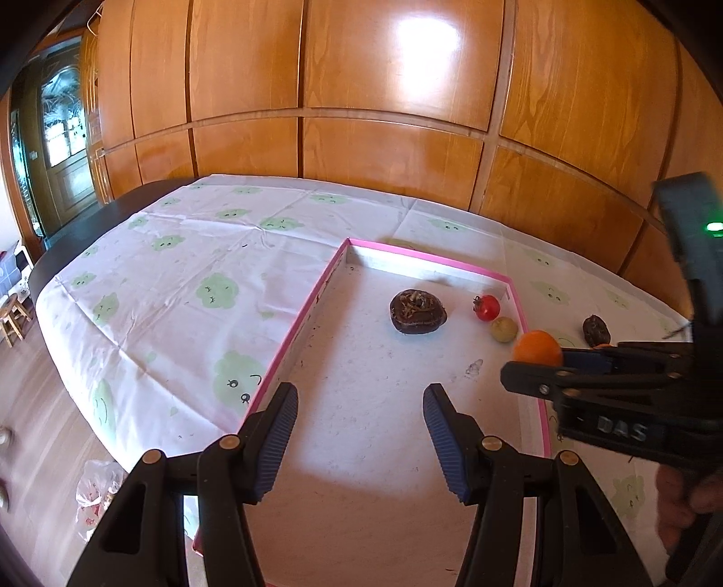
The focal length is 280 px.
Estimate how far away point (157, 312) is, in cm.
23.6
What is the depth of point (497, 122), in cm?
36.0
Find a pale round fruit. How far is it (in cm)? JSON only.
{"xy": [503, 328], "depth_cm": 22.8}
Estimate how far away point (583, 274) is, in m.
0.37
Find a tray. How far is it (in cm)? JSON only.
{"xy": [360, 506], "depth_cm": 13.3}
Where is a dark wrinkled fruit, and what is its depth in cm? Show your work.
Location: (415, 310)
Edge pixels: (390, 311), (445, 311)
Size in pixels = 445 − 390 = 55 px
Physical size ≈ 4.8 cm
Depth = focal length × physical size / size in pixels = 280 × 4.8 / 55 = 24.4 cm
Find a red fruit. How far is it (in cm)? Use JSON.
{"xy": [485, 306], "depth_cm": 24.3}
